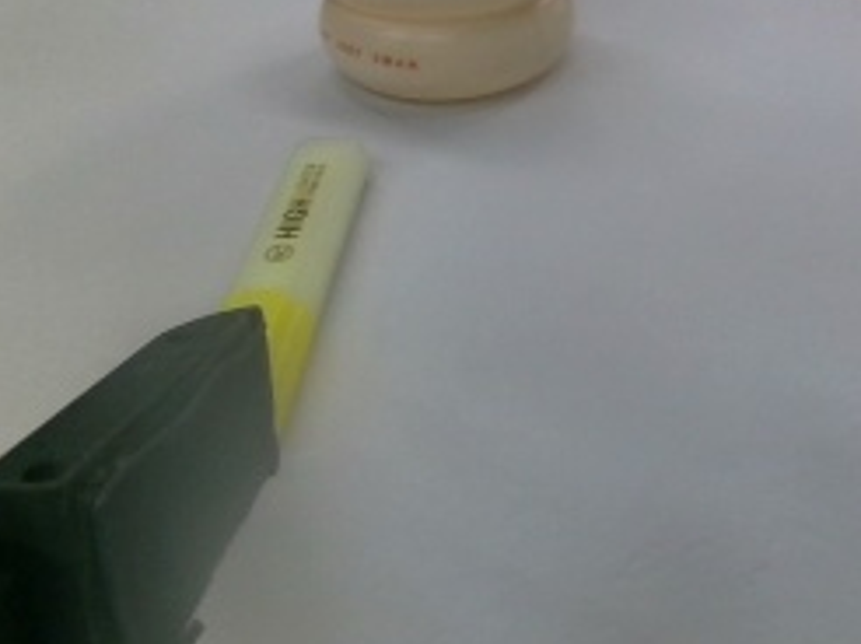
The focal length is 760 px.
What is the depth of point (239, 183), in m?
0.255
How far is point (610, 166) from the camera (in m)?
0.258
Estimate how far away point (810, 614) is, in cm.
14.2
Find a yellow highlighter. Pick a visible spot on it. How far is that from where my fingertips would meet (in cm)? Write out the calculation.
Where the fingertips would meet: at (604, 330), depth ≈ 11.2 cm
Yellow highlighter: at (281, 288), depth ≈ 19.3 cm
Ahead = object depth − fingertip depth = 19.3 − 11.2 = 8.1 cm
Right of the fingertips ≈ -7.5 cm
Down from the fingertips ≈ -0.6 cm
Straight-line distance = √(ahead² + right² + down²) = √(8.1² + (-7.5)² + (-0.6)²) = 11.1 cm
